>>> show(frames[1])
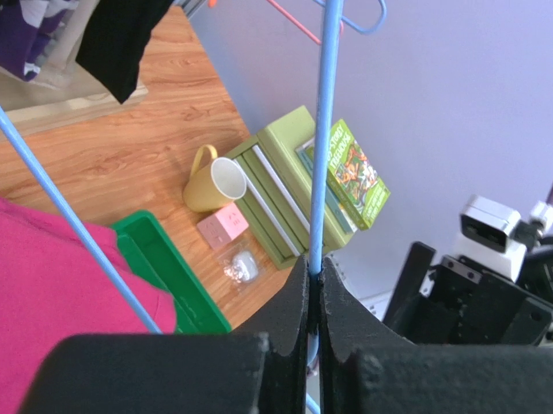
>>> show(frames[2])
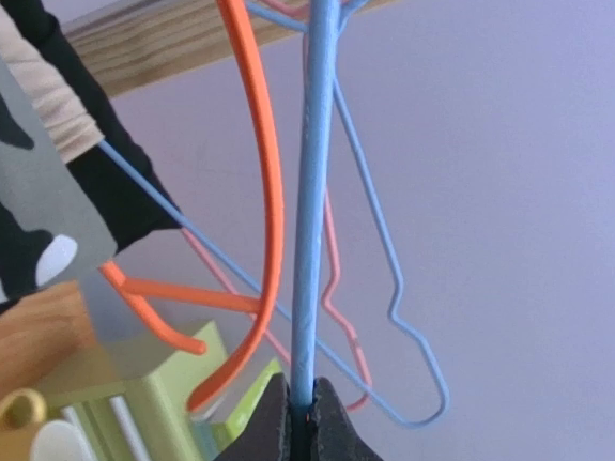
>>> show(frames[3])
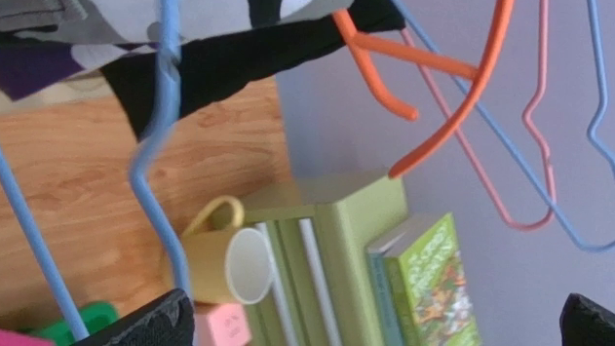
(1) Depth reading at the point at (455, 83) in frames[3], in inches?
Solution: It's roughly 34.0 in from the lens.
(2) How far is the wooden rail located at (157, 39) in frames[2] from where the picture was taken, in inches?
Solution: Approximately 19.6 in.
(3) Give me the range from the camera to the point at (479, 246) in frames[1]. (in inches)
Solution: The camera is 12.5 in from the point at (479, 246) in frames[1].
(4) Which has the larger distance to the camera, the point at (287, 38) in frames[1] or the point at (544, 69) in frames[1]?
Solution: Farther: the point at (287, 38) in frames[1]
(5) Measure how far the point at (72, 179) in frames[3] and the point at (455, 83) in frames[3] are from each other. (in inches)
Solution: I get 19.8 in.
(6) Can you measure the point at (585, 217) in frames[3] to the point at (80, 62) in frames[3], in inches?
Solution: roughly 26.0 in
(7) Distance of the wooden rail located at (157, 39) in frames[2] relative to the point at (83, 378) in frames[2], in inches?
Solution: Roughly 15.9 in in a straight line.
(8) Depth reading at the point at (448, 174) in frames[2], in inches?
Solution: Roughly 32.4 in.
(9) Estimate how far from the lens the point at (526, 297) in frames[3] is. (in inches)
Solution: Approximately 33.4 in.
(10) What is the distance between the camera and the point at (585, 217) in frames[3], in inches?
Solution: Roughly 31.2 in from the viewpoint.
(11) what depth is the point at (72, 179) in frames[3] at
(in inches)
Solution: Estimated at 24.9 in.
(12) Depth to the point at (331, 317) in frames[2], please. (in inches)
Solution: Its depth is about 34.8 in.
